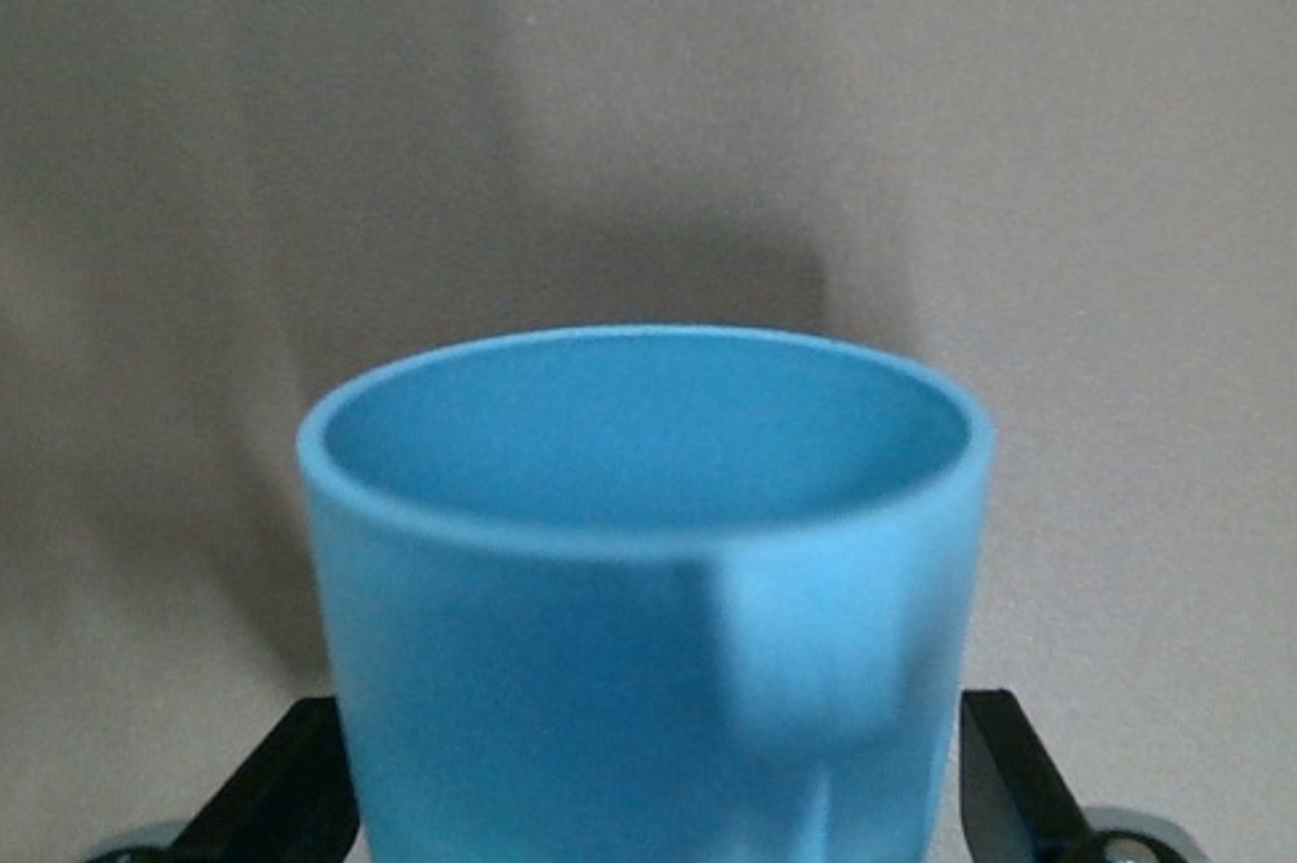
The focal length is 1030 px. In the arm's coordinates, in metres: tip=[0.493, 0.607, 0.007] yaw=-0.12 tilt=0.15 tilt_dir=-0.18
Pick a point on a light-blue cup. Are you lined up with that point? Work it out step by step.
Light-blue cup: pixel (648, 571)
Spot straight below the gripper: (660, 717)
Gap right in the image: about -0.005 m
Gap up in the image: about 0.045 m
Image right, in the arm's axes = (cos(yaw), sin(yaw)) = (cos(-0.12), sin(-0.12)) = (0.993, -0.120)
Image up, in the arm's axes = (-sin(yaw), cos(yaw)) = (0.120, 0.993)
Move = gap right * image right + gap up * image up = -0.005 * (0.993, -0.120) + 0.045 * (0.120, 0.993) = (0.000, 0.045) m
Target = tip + move = (0.493, 0.607) + (0.000, 0.045) = (0.493, 0.652) m
Distance to move = sqrt(0.000^2 + 0.045^2) = 0.045 m
Lined up (within 0.02 m)? 0.045 >= 0.02, so no
